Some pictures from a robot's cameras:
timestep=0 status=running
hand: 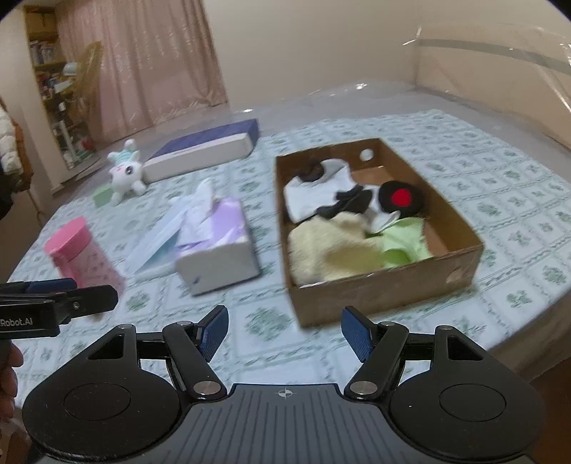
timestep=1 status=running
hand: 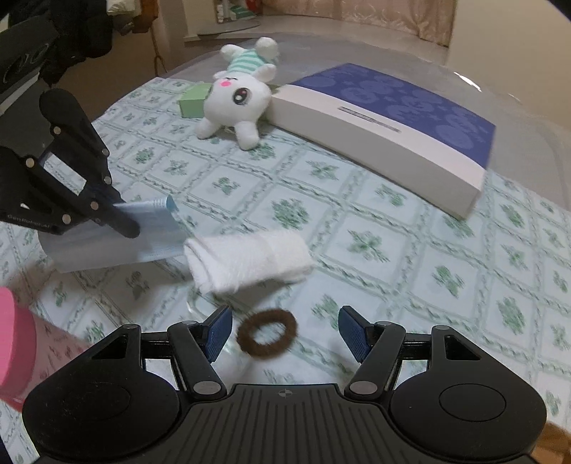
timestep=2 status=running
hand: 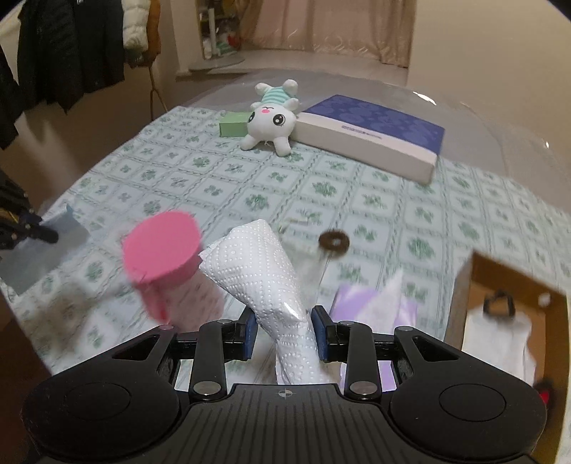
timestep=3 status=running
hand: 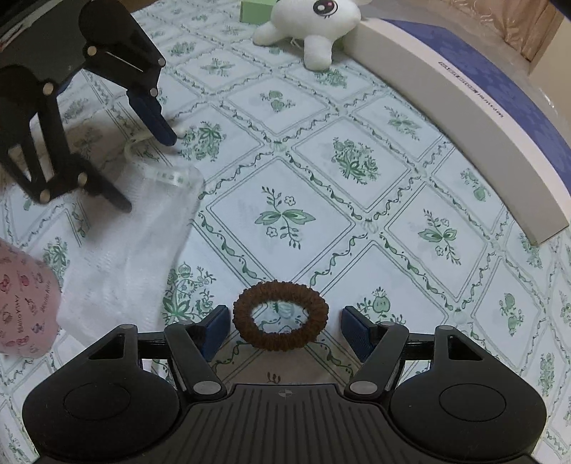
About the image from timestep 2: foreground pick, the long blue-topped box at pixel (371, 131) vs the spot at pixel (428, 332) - The spot at pixel (428, 332)
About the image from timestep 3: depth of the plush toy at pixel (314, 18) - 21.8cm
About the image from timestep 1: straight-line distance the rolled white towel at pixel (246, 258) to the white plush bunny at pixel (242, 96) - 26.5cm
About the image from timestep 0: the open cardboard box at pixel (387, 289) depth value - 24.6cm
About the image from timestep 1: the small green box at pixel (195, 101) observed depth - 44.1cm
